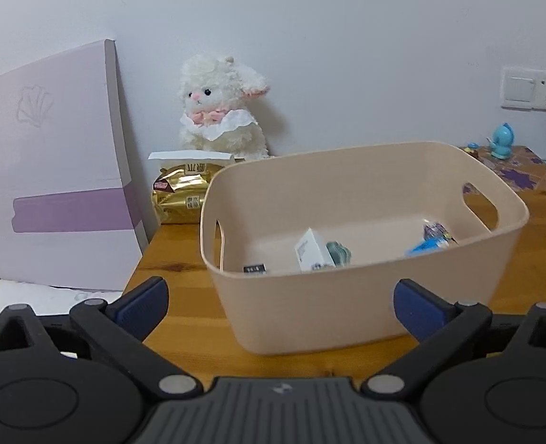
Operator: What's the distance between the crinkled gold foil packet near (182, 190) and the small white box near (312, 249) in centimetres? Round it.
Robot: Straight line: 25 centimetres.
Operator: How far is the crinkled gold foil packet near (182, 190) from me, looking through this camera in centimetres? Round it.
Robot: 52 centimetres or so.
Operator: What is the distance between the camera and the fluffy white plush lamb near (220, 119) in centimetres? Round it.
Robot: Around 57 centimetres.
Operator: Camera distance of the small white box near (312, 249) in centimetres? Round it.
Robot: It's about 37 centimetres away.
Operator: i need the depth for the smooth beige plastic bin near (377, 294)
(in centimetres) Round it.
Robot: It's 26 centimetres away.
Operator: Estimate how far from the lens the wooden table near (186, 266) is. (in centimetres) Round it.
Robot: The depth is 46 centimetres.
Operator: Compare the spot at pixel (177, 208) with the spot at pixel (433, 266): which one is closer to the camera?
Robot: It looks like the spot at pixel (433, 266) is nearer.
